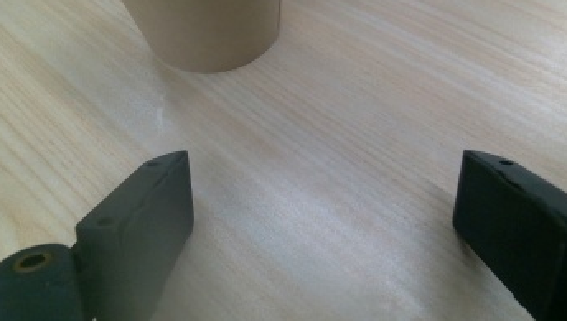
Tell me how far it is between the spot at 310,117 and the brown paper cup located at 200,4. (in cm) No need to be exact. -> Around 5 centimetres
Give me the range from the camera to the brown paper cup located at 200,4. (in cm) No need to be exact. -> Around 10 centimetres
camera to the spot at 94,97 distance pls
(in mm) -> Around 130 millimetres
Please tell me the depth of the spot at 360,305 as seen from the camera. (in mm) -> Around 96 millimetres
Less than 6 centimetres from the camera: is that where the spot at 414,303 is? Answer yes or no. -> No
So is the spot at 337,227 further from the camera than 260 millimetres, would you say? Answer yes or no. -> No
